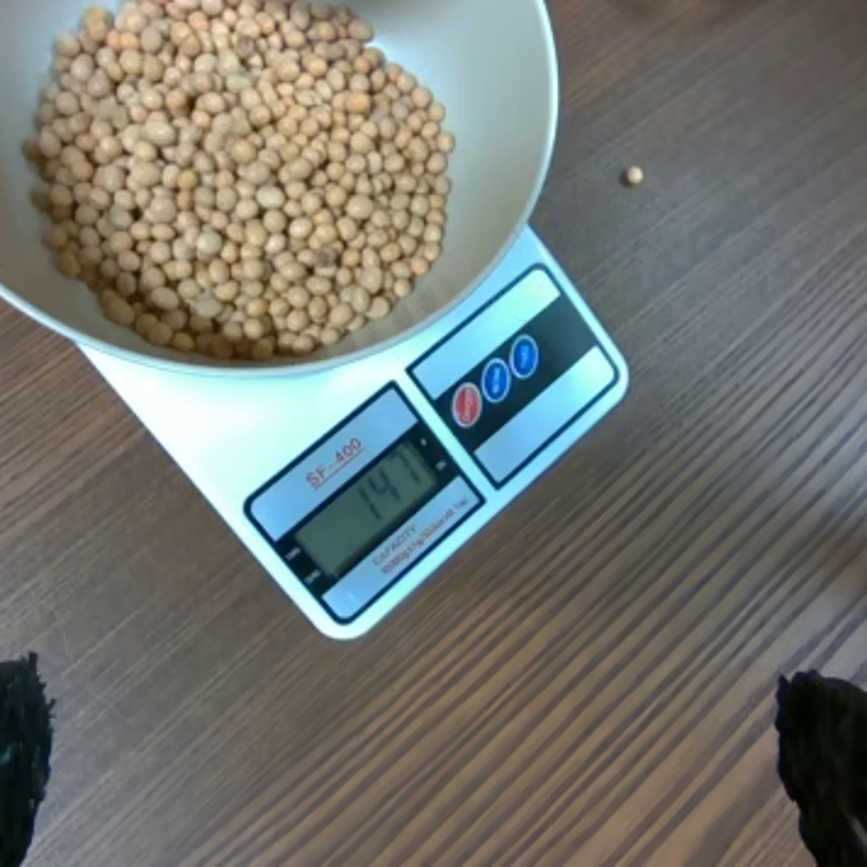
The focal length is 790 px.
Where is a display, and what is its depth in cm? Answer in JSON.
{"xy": [347, 527], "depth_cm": 27.0}
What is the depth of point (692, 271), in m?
0.33
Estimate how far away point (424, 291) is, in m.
0.23
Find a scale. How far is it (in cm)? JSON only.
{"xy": [359, 463], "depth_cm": 27.2}
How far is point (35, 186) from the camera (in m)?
0.23
